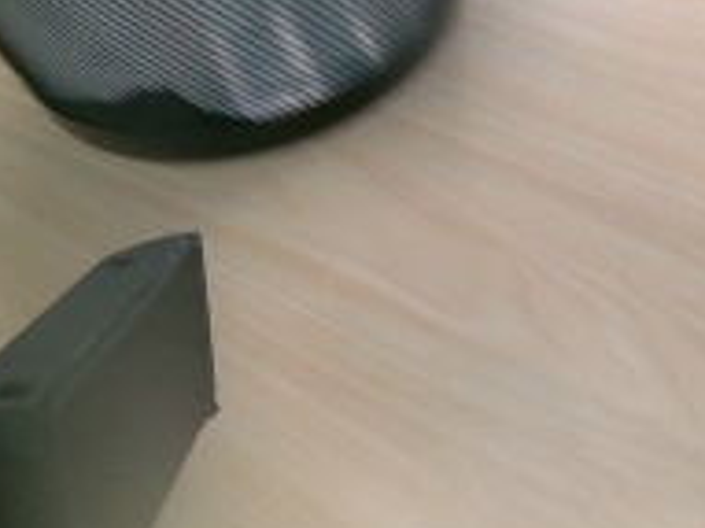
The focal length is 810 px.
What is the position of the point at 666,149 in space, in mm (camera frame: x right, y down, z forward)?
(106, -39, 261)

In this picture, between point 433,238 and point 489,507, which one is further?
point 433,238

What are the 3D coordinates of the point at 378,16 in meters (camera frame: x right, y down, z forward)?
(0.010, -0.089, 0.285)

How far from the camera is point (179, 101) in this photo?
0.945 feet

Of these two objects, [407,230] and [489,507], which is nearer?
[489,507]

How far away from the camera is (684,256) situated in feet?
0.77

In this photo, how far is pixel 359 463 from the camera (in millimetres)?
220

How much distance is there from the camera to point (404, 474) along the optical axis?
0.22 metres

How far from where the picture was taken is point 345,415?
23.0 centimetres

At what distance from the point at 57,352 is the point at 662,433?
173 millimetres

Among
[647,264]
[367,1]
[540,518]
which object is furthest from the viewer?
[367,1]

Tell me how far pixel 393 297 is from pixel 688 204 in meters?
0.10

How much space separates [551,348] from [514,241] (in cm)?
4.0

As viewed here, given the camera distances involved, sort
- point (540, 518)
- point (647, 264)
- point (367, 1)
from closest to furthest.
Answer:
point (540, 518) → point (647, 264) → point (367, 1)

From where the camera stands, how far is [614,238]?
0.24 meters

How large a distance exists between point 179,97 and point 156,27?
0.099 ft

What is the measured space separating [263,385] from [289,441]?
2.0 cm

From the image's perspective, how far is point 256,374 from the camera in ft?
0.80

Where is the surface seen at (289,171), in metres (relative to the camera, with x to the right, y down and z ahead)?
(-0.022, -0.033, 0.292)

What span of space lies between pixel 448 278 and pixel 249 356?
0.07 meters

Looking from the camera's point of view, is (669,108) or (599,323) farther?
(669,108)

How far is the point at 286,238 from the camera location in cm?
27.4

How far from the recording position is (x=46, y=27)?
0.892 feet
